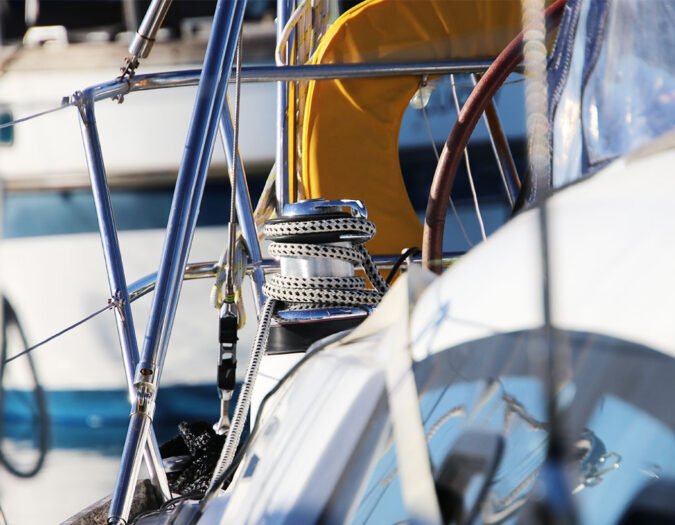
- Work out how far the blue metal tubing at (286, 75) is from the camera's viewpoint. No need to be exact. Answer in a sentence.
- It's 2.2 m away.
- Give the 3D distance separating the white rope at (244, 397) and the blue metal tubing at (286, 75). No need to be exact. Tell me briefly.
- About 0.6 m apart.
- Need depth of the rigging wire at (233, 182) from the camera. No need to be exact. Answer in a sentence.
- That's 1.8 m.
